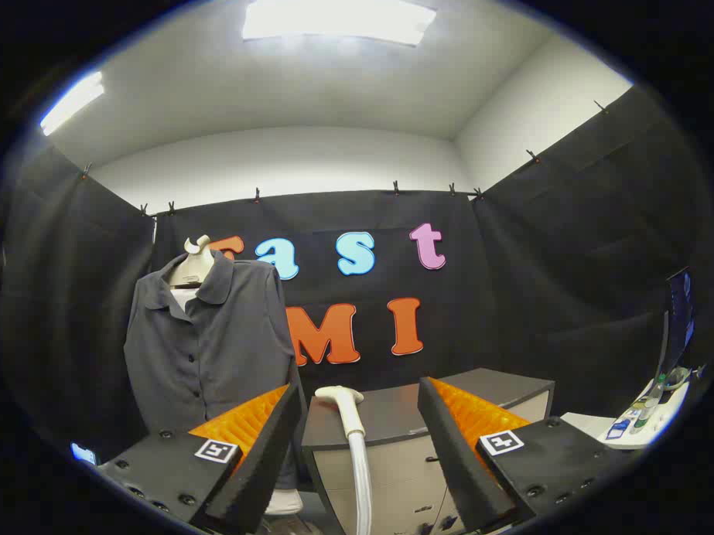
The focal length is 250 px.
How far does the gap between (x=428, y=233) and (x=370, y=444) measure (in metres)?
1.302

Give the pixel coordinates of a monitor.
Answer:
(678, 318)

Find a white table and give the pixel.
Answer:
(648,432)

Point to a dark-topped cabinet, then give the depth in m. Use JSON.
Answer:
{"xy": [396, 415], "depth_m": 0.419}

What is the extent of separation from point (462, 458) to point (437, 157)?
2776 millimetres

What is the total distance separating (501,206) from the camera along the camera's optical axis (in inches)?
50.27

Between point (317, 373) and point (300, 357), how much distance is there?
12.3 cm

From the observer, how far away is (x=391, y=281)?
130.7cm

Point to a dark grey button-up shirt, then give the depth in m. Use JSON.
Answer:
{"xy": [206, 342], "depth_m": 0.449}

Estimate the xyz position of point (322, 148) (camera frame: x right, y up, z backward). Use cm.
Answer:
(-31.7, 125.4, -207.8)

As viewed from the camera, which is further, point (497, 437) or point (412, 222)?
point (412, 222)

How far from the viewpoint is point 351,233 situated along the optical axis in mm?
1372

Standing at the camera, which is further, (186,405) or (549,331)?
(549,331)

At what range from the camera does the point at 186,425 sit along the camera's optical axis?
35.0cm

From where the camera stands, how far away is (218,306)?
483 millimetres

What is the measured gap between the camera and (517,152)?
158.5 cm

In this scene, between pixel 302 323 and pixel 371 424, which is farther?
pixel 302 323

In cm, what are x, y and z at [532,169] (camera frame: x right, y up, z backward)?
(90.1, 60.0, -98.5)

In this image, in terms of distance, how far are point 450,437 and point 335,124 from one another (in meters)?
2.854

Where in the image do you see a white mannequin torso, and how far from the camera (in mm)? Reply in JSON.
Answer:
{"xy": [193, 265], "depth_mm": 537}

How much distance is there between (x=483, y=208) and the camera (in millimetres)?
1439

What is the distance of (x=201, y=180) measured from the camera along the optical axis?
173.2 cm
